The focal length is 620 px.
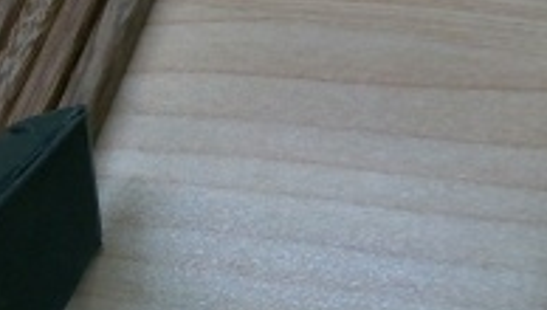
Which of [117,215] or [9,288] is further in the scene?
[117,215]

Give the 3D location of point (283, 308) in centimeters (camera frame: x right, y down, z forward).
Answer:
(0.2, 2.4, 9.9)

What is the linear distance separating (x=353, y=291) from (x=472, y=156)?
1.25 inches

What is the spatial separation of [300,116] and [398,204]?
0.077 ft

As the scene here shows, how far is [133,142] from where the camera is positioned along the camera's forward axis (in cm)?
11.1

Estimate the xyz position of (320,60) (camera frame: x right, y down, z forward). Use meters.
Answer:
(0.009, -0.018, 0.116)

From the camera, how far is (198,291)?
10.0 cm

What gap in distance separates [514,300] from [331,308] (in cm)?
2.9

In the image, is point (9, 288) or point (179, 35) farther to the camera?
point (179, 35)

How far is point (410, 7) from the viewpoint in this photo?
11.9 cm

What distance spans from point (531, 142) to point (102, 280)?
0.077 m

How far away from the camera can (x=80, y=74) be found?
10.8 centimetres

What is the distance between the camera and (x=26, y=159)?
7.3cm

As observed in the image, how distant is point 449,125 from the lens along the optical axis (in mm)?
109

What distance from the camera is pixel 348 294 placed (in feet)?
0.325

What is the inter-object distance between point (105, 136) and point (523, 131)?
75 mm

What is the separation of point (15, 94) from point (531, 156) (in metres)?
0.091

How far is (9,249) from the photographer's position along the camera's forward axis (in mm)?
68

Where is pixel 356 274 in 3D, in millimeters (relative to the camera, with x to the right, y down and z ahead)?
(14, 19, 100)

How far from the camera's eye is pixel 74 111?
0.272 ft

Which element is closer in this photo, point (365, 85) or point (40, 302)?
point (40, 302)
